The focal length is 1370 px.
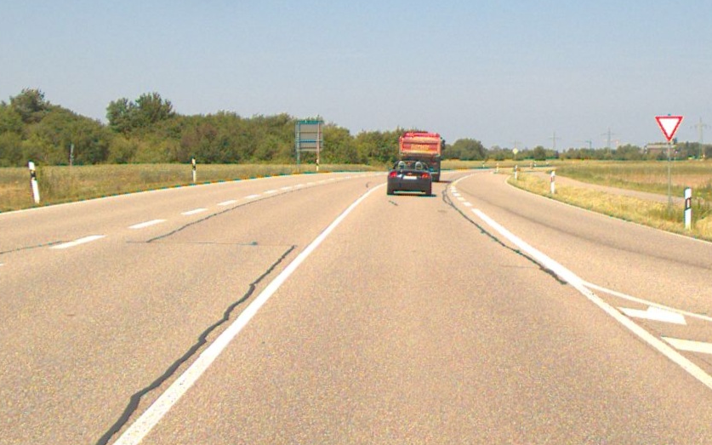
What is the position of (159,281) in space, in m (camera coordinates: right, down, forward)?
(-2.29, 0.65, 16.26)

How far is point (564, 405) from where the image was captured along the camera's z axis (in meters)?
8.52

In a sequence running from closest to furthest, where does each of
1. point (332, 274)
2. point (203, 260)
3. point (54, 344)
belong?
point (54, 344) < point (332, 274) < point (203, 260)

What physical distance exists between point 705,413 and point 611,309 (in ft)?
18.7

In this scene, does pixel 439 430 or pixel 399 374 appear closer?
pixel 439 430

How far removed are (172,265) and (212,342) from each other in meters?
7.26

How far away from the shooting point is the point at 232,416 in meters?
8.05

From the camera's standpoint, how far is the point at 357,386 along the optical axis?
9.21 m

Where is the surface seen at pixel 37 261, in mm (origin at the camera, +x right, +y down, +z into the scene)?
(-4287, 501, 18888)

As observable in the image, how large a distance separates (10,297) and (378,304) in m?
3.81

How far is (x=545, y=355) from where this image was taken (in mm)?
10716

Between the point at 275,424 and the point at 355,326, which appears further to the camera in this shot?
the point at 355,326

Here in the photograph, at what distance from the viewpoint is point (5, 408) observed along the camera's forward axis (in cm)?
844

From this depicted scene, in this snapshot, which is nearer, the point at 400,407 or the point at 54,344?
the point at 400,407

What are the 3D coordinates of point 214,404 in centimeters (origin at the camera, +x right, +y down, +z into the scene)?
(-84, 104, 841)

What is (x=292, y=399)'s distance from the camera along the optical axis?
873 cm

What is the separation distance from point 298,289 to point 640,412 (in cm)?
733

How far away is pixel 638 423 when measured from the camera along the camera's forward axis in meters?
8.01

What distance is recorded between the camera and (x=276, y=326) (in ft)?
40.2

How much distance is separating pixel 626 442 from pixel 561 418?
2.54 ft

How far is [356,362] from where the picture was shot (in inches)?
402

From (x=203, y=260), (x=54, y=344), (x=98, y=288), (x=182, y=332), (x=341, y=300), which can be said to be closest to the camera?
(x=54, y=344)

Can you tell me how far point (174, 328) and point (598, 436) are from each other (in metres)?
5.16
